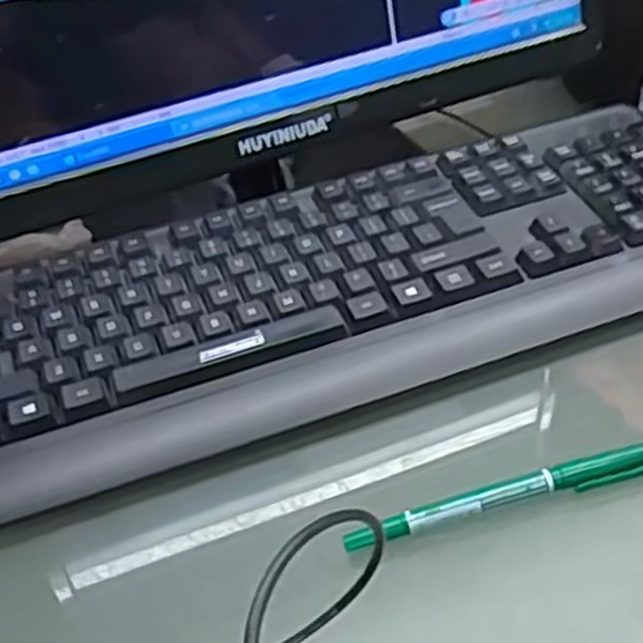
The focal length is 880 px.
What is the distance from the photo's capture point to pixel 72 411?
1.339 feet

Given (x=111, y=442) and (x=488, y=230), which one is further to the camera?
(x=488, y=230)

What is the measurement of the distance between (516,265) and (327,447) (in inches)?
5.55

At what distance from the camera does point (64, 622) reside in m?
0.348

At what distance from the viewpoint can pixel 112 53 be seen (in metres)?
0.913

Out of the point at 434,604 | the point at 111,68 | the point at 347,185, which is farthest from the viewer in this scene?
the point at 111,68

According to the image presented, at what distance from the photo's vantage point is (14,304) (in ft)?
1.522

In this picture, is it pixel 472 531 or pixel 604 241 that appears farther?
pixel 604 241

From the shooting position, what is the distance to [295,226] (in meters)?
0.491

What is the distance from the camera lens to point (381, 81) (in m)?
0.520

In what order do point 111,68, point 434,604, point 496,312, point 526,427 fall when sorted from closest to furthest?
point 434,604 → point 526,427 → point 496,312 → point 111,68

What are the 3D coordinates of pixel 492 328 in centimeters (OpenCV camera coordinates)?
(8.8, 0.4, 44.8)

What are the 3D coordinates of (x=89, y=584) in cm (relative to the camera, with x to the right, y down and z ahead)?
(-9.3, 10.6, 35.6)

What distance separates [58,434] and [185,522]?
7.3 cm

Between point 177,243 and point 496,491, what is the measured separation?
8.97 inches

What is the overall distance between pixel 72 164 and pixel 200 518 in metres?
0.205

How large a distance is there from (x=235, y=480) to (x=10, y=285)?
0.171 meters

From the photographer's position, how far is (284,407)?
1.394 ft

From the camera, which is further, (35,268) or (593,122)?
(593,122)

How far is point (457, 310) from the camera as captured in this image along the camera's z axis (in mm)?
447

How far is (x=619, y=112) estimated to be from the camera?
1.847 ft

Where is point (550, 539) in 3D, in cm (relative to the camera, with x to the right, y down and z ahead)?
(9.4, 8.9, 35.4)
